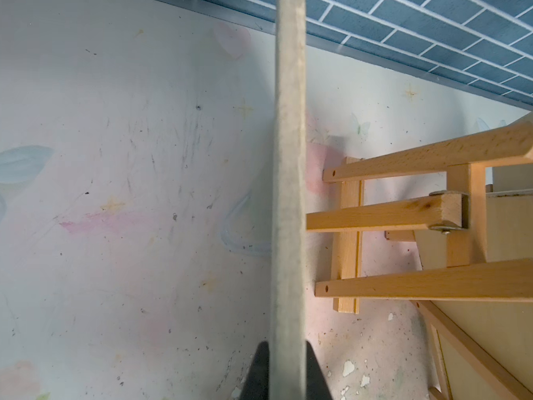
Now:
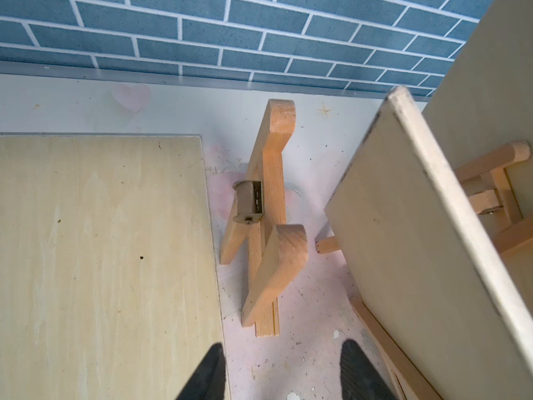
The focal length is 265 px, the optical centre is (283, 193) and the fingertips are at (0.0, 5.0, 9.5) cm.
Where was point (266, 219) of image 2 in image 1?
[471, 236]
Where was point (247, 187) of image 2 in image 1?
[447, 198]
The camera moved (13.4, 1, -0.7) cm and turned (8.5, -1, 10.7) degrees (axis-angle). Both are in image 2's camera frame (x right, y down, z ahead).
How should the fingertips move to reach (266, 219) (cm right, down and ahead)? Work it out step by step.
Same point in image 1: (471, 236)
Lens distortion: small
Without the rotation = (471, 236) rotated by (-8.5, 1, -10.7) degrees = (492, 240)
Parallax in x = 492 − 266 = 226 px
Pixels from centre = 492 − 283 = 209 px
Depth = (focal length × move right − pixels from centre × move ahead) ÷ parallax = (265 × 13.4 − 209 × (-0.7)) ÷ 226 = (3551 − (-146.3)) ÷ 226 = 3697.3 ÷ 226 = 16.4 cm
Right of the camera = (x − centre x) × depth ÷ focal length = (266 − 283) × 16.4 ÷ 265 = -1.1 cm
Down from the camera = (y − centre y) × depth ÷ focal length = (219 − 193) × 16.4 ÷ 265 = 1.6 cm
From the fingertips = (right, down, depth) − fingertips = (-1.1, 1.6, 16.4) − (0.0, 5.0, 9.5) = (-1.1, -3.4, 6.9) cm
If I closed now, would that point be between the fingertips? no
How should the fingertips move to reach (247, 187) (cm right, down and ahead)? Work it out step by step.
Same point in image 1: (447, 198)
Lens distortion: small
Without the rotation = (447, 198) rotated by (-8.5, 1, -10.7) degrees = (456, 206)
Parallax in x = 456 − 247 = 209 px
Pixels from centre = 456 − 283 = 173 px
Depth = (focal length × move right − pixels from centre × move ahead) ÷ parallax = (265 × 13.4 − 173 × (-0.7)) ÷ 209 = (3551 − (-121.1)) ÷ 209 = 3672.1 ÷ 209 = 17.6 cm
Right of the camera = (x − centre x) × depth ÷ focal length = (247 − 283) × 17.6 ÷ 265 = -2.4 cm
Down from the camera = (y − centre y) × depth ÷ focal length = (187 − 193) × 17.6 ÷ 265 = -0.4 cm
From the fingertips = (right, down, depth) − fingertips = (-2.4, -0.4, 17.6) − (0.0, 5.0, 9.5) = (-2.4, -5.4, 8.1) cm
If I closed now, would that point be between the fingertips? no
